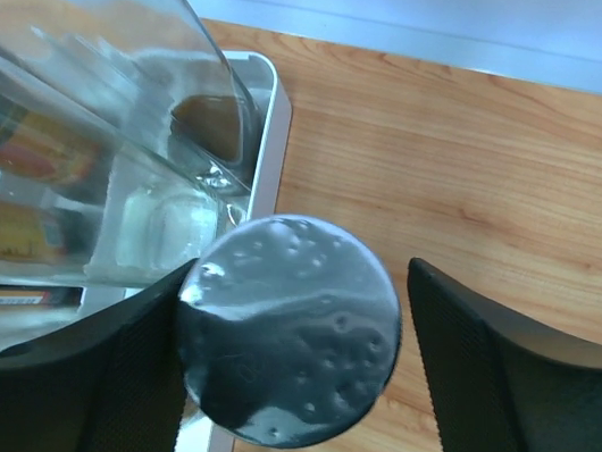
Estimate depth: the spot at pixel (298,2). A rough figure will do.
In camera coordinates, the spot at pixel (298,2) has a depth of 303 millimeters.

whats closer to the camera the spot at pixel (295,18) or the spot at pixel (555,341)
Between the spot at pixel (295,18) and the spot at pixel (555,341), the one closer to the camera is the spot at pixel (555,341).

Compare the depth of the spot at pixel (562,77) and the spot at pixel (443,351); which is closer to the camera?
Weighing the spot at pixel (562,77) against the spot at pixel (443,351) for camera distance, the nearer is the spot at pixel (443,351).

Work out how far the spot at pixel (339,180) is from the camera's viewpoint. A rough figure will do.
The camera is separated from the spot at pixel (339,180) by 267 millimeters.

